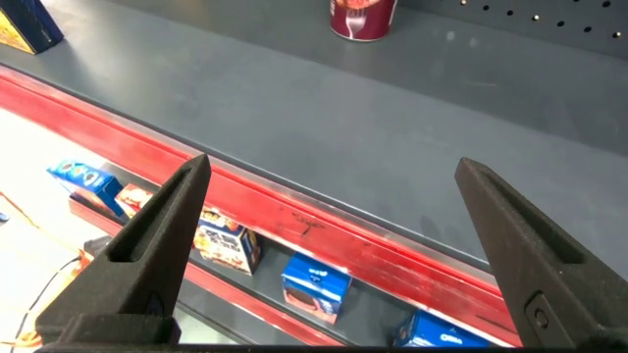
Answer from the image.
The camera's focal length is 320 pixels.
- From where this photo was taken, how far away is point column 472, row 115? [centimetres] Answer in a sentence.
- The z-distance from the camera to point column 472, row 115 is 31.8 centimetres.
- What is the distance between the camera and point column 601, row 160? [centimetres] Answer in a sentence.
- From the lens, point column 601, row 160 is about 29.0 centimetres away.
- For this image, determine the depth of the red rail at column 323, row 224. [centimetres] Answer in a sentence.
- The z-distance from the camera to the red rail at column 323, row 224 is 26.7 centimetres.
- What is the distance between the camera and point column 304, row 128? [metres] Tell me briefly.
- Point column 304, row 128 sits 0.294 metres from the camera.
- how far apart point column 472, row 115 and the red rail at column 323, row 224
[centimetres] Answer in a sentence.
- The 3D distance between point column 472, row 115 and the red rail at column 323, row 224 comes to 18.8 centimetres.
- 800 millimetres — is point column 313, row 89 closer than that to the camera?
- yep
